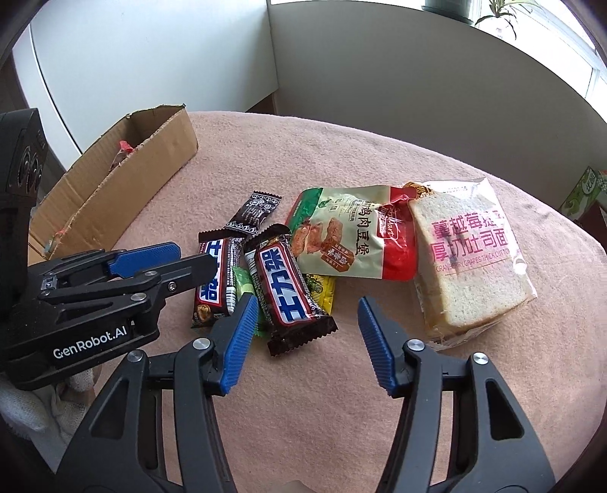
### Distance from camera to the pink worktop at (342, 398): does it exceed 3 inches?
Yes

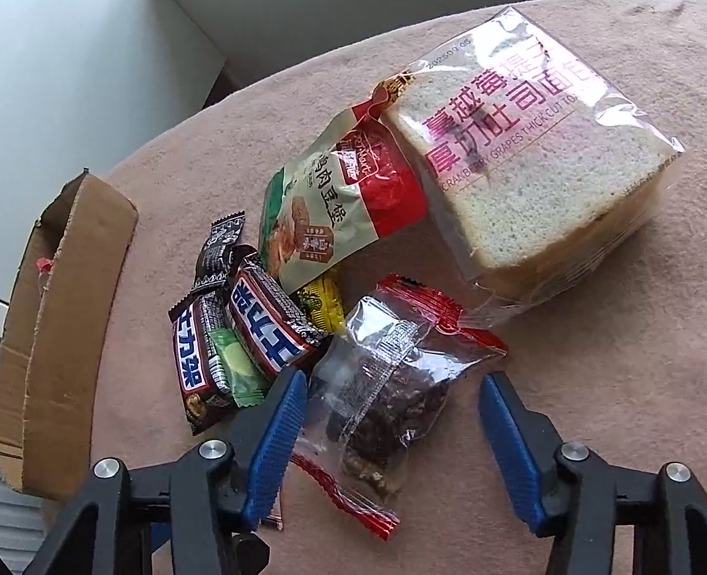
### Distance from camera to the green candy at (235, 365): does it exceed 4.1 inches?
Yes

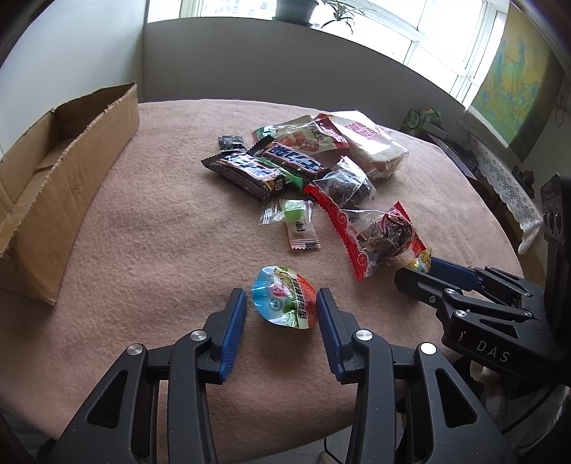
### Distance from camera to the surface at (354, 96): does it exceed 15 inches?
Yes

